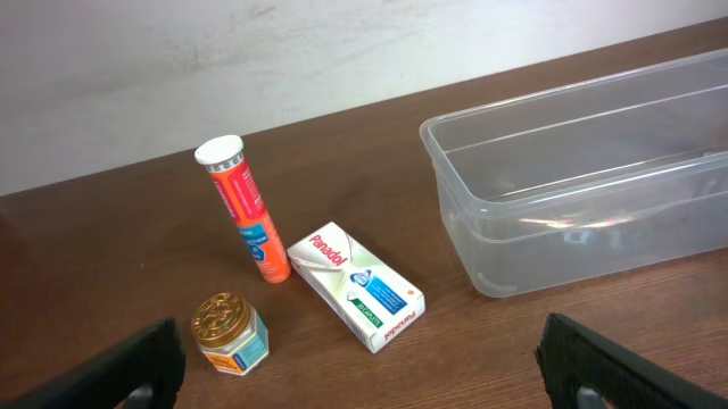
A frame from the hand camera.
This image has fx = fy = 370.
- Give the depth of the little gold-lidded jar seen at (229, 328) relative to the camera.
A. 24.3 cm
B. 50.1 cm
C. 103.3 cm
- A
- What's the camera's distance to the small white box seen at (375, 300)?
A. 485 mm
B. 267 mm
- B
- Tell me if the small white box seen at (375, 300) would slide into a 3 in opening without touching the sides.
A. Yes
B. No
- A
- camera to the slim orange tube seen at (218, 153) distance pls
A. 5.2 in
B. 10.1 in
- B
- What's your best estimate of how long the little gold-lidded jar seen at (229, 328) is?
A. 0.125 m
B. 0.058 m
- B
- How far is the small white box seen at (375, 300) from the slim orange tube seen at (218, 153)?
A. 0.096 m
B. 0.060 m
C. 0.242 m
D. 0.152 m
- D
